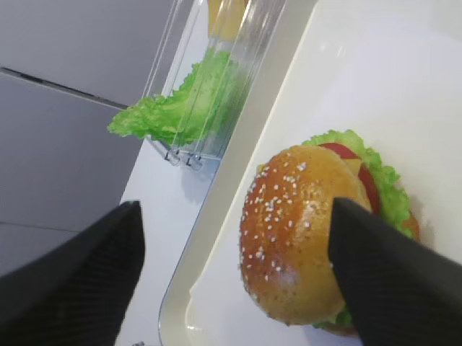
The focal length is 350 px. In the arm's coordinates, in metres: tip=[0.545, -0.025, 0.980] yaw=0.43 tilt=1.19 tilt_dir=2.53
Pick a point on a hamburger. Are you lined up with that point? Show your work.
Hamburger: at (317, 246)
Where the gripper would land if lowered vertically: (328, 262)
Offset right in the picture ≈ -0.002 m
Offset up in the picture ≈ 0.007 m
Picture right, in the arm's axes = (cos(yaw), sin(yaw)) = (cos(0.43), sin(0.43)) = (0.909, 0.417)
Picture up, in the arm's axes = (-sin(yaw), cos(yaw)) = (-0.417, 0.909)
Move = offset right · picture right + offset up · picture up = -0.002 · (0.909, 0.417) + 0.007 · (-0.417, 0.909) = (-0.005, 0.006) m
Target = tip + move = (0.545, -0.025) + (-0.005, 0.006) = (0.540, -0.019) m
Length of the move = √((-0.005)² + 0.006²) = 0.008 m
Lined up (within 0.02 m)? 0.008 < 0.02, so yes
